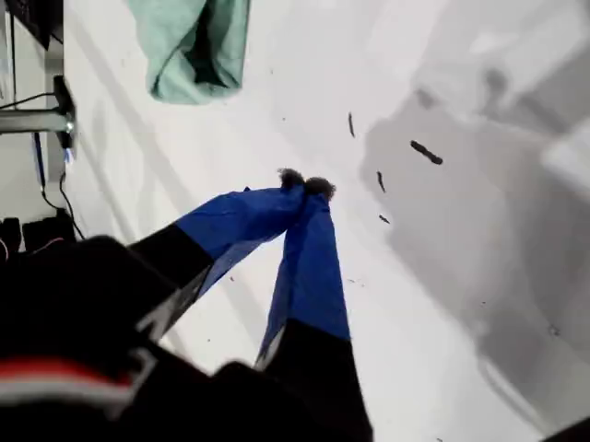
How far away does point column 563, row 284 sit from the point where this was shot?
About 0.131 m
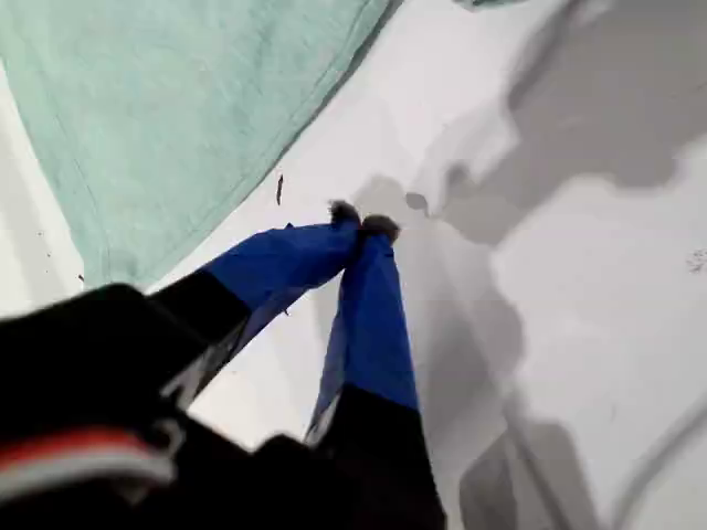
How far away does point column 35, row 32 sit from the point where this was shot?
About 0.278 m
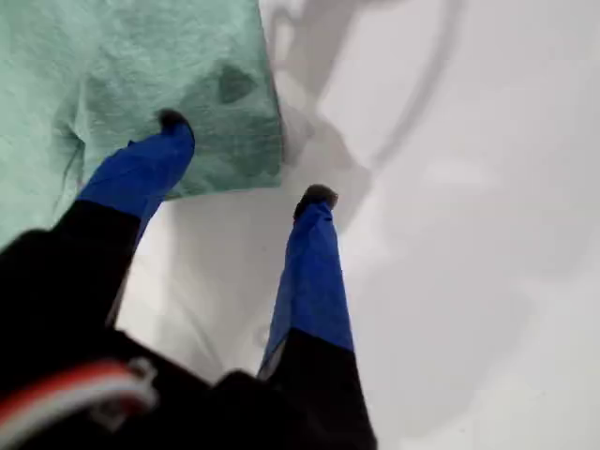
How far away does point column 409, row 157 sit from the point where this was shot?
About 0.174 m
